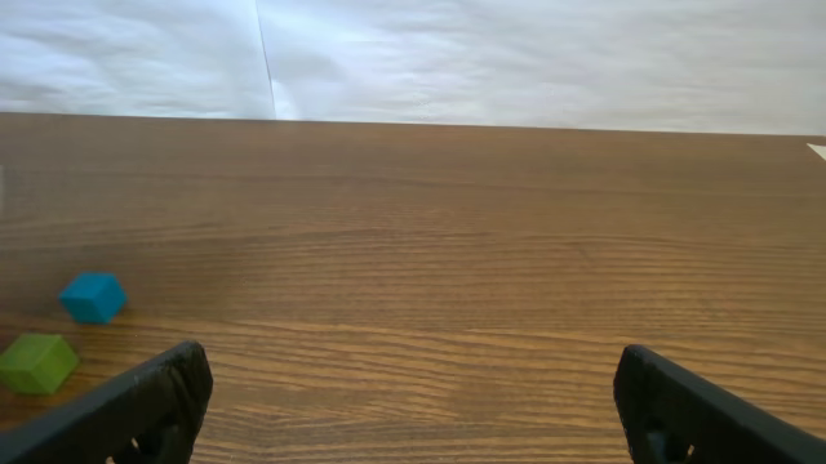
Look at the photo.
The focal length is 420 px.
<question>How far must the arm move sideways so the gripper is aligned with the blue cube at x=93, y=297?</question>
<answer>The sideways correction needed to align the end effector with the blue cube at x=93, y=297 is 0.232 metres to the left.</answer>
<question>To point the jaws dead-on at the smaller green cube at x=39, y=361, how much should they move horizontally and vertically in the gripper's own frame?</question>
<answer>To center the smaller green cube at x=39, y=361 on the tool axis, the gripper moves 0.231 metres to the left and 0.116 metres down.</answer>
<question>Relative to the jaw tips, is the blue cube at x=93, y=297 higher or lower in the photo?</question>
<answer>The blue cube at x=93, y=297 is higher in the photo.</answer>
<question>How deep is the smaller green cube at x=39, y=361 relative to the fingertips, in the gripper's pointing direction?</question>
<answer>The forward distance from the fingertips along the approach axis to the smaller green cube at x=39, y=361 is 0.113 metres.</answer>
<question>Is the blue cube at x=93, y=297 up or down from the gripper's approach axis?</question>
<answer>For pointing at the blue cube at x=93, y=297, the required vertical shift in the end effector's frame is down.</answer>
